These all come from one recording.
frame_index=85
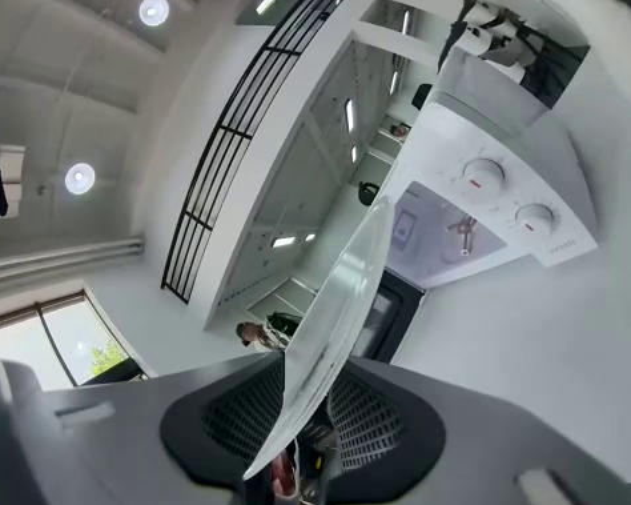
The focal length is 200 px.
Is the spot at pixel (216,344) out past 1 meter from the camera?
Yes.

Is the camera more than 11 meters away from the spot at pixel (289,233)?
No.

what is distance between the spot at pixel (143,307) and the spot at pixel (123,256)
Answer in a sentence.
Taking depth into account, the spot at pixel (143,307) and the spot at pixel (123,256) are 1.41 meters apart.

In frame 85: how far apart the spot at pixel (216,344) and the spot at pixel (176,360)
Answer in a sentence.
A straight line from the spot at pixel (216,344) to the spot at pixel (176,360) would be 0.76 meters long.

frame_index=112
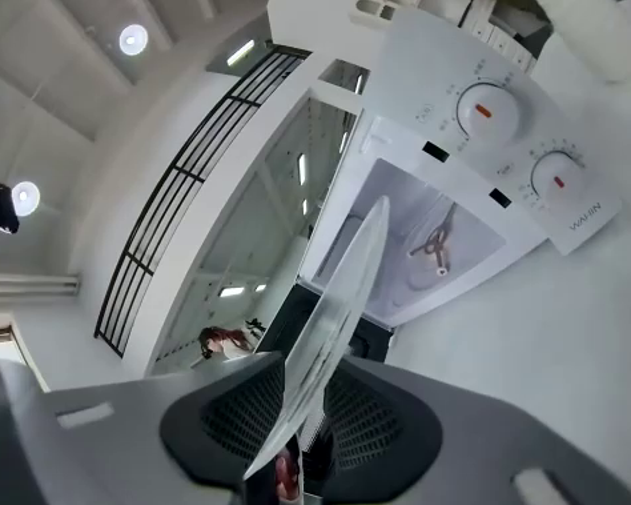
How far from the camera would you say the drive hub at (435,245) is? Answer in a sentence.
The distance from the camera to the drive hub at (435,245) comes out to 0.36 meters.

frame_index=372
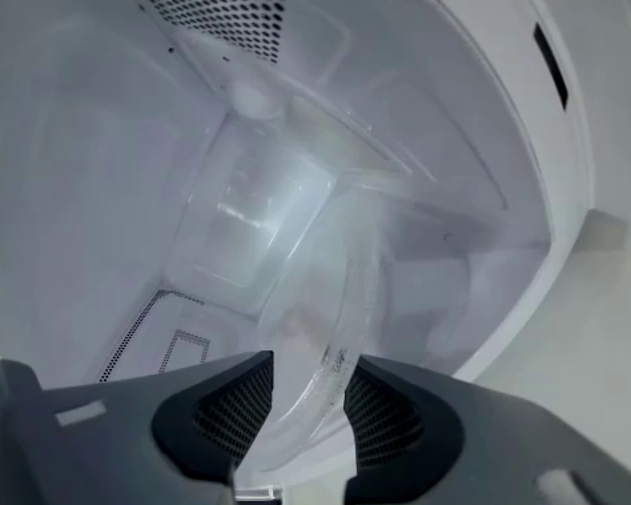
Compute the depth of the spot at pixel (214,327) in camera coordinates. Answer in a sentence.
Judging by eye, the spot at pixel (214,327) is 0.30 meters from the camera.

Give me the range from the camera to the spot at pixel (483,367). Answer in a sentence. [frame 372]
The spot at pixel (483,367) is at a depth of 0.07 meters.

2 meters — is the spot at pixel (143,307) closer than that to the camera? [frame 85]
No.

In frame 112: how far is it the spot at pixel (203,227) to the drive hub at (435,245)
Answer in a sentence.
The actual distance between the spot at pixel (203,227) and the drive hub at (435,245) is close to 2.73 meters.

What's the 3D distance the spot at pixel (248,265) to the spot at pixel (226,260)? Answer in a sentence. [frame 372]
A string stretched from the spot at pixel (248,265) to the spot at pixel (226,260) would measure 0.04 meters.

